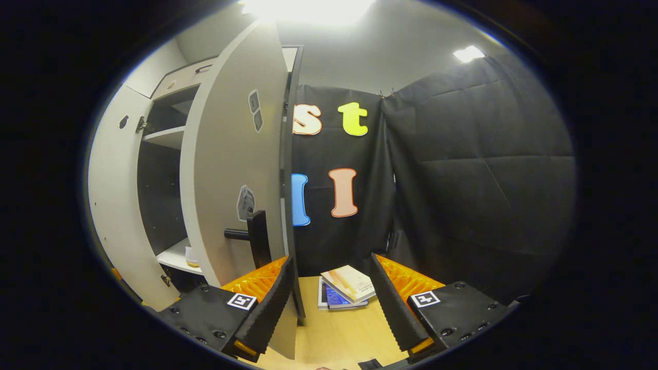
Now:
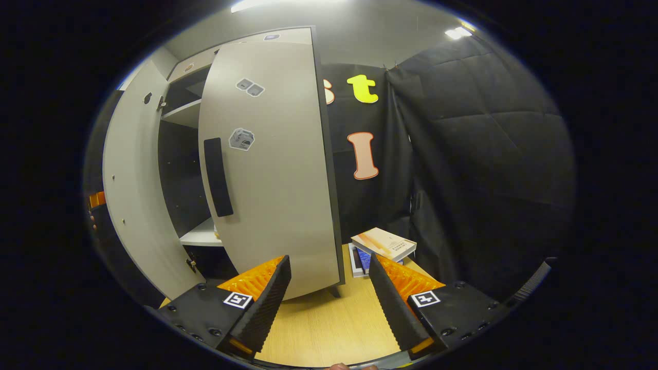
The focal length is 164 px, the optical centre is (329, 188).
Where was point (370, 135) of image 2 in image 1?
[353, 172]
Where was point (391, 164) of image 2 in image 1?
[372, 203]
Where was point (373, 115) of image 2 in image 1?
[360, 149]
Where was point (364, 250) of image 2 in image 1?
[331, 287]
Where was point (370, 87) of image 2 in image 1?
[361, 117]
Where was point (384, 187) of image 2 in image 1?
[362, 227]
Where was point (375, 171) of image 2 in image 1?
[354, 210]
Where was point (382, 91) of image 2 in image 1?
[374, 123]
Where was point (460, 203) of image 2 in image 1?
[438, 249]
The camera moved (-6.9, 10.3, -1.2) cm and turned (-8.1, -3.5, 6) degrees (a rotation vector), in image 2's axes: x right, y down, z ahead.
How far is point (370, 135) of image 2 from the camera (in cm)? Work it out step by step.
Same point in image 1: (353, 172)
Lens distortion: too large to triangulate
Depth by eye: about 91.9 cm
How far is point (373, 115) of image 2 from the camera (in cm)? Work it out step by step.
Same point in image 1: (360, 149)
Lens distortion: too large to triangulate
Depth by eye: about 90.6 cm
